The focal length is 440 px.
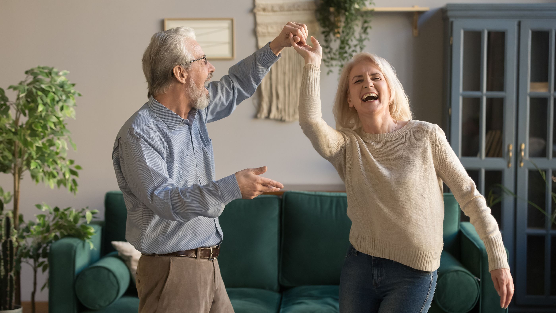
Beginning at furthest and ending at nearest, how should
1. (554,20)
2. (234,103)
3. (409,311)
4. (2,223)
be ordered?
(554,20)
(2,223)
(234,103)
(409,311)

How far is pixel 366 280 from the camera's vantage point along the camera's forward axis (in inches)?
51.8

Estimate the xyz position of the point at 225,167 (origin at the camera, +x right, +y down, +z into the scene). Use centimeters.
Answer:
(-38, 8, 312)

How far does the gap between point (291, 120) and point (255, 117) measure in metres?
0.26

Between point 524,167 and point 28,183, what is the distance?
3.40 m

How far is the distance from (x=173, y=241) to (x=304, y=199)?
1404 millimetres

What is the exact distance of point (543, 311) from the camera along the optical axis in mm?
2850

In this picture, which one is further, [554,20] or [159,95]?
[554,20]

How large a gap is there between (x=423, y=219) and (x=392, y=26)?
6.87 ft

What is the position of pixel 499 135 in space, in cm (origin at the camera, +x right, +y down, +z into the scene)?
(143, -13, 282)

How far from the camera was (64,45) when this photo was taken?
3092 mm

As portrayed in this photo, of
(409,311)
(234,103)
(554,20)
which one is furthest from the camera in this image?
(554,20)

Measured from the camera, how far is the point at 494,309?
82.6 inches

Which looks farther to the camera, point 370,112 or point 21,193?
point 21,193

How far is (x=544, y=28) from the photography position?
275 centimetres

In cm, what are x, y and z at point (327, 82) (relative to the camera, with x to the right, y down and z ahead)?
(35, -52, 308)

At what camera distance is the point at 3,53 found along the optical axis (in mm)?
3092

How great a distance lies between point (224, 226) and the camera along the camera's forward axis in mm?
2592

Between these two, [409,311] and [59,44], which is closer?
[409,311]

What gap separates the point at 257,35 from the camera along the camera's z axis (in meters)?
3.03

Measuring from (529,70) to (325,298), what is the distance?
1.94 m

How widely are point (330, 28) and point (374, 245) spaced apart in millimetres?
2001

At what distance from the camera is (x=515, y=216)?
285 cm
